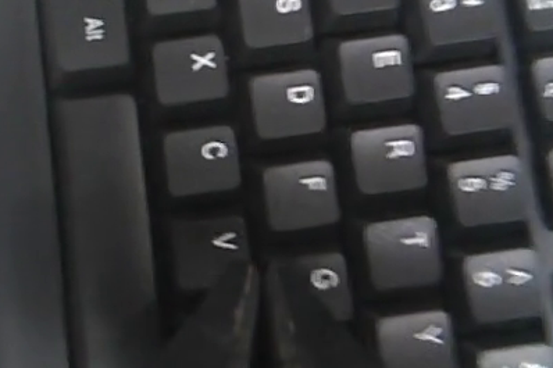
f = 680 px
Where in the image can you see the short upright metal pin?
Short upright metal pin not found.

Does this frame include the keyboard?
Yes.

